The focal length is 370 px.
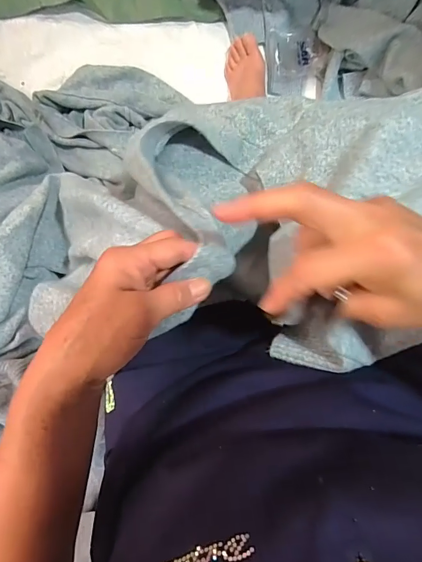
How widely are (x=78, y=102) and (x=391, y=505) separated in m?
0.798

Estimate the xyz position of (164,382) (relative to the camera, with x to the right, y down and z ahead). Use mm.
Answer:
(-49, 106, 387)

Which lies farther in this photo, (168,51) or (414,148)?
(168,51)

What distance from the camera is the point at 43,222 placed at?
588 millimetres

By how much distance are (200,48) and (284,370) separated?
0.735 metres

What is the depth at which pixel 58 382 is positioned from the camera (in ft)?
0.759

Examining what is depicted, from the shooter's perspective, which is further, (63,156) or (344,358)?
(63,156)

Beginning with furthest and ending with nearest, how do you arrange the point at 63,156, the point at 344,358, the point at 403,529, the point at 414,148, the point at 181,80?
the point at 181,80 → the point at 63,156 → the point at 414,148 → the point at 344,358 → the point at 403,529

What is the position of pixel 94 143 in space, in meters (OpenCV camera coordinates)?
(-0.223, -0.263, 0.708)

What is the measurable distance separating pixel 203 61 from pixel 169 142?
1.621 feet

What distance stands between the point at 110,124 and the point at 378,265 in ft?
2.241

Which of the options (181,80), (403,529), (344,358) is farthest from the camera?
(181,80)

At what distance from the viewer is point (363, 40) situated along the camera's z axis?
2.419 ft

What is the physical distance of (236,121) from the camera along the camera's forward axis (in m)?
0.447

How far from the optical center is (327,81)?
0.797 m

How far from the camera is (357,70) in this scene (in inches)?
31.55

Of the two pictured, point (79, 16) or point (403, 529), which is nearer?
point (403, 529)

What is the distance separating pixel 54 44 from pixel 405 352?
2.859 feet

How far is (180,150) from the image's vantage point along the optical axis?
431 millimetres

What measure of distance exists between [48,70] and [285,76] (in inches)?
19.71

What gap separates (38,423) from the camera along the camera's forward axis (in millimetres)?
235

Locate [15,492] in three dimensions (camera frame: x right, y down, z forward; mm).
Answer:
(-129, 140, 245)

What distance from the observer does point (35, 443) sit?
0.239 metres
